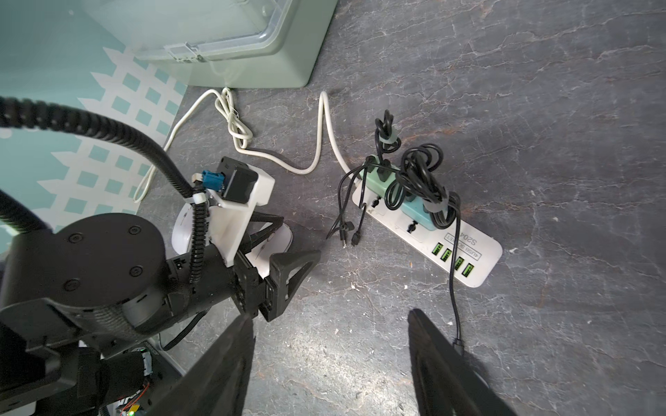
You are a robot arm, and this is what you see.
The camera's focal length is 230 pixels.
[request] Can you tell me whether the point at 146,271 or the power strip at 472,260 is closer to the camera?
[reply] Comparing the point at 146,271 and the power strip at 472,260, the smaller distance from the camera belongs to the point at 146,271.
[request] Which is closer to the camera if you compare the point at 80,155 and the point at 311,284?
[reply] Of the point at 80,155 and the point at 311,284, the shallower in depth is the point at 311,284.
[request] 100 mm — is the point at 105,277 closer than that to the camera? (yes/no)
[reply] no
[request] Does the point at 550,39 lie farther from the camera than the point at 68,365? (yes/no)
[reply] yes
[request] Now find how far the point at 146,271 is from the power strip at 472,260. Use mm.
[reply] Taking depth into account, the power strip at 472,260 and the point at 146,271 are 270 mm apart.
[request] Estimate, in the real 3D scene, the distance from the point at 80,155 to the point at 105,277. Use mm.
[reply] Going straight from the point at 80,155 to the point at 105,277 covers 587 mm.
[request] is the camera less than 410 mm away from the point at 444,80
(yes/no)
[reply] yes
